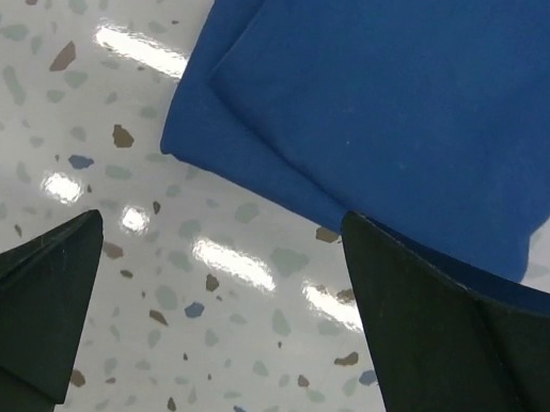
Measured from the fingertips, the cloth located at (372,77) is 15cm away.
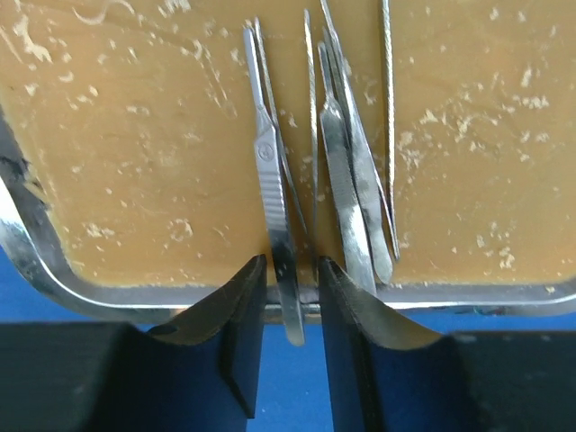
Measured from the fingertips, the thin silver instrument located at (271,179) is 4cm away.
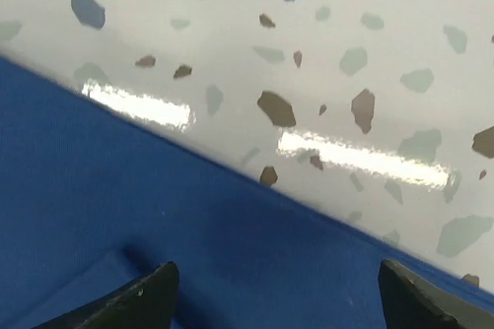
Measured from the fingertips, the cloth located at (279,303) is 6cm away.
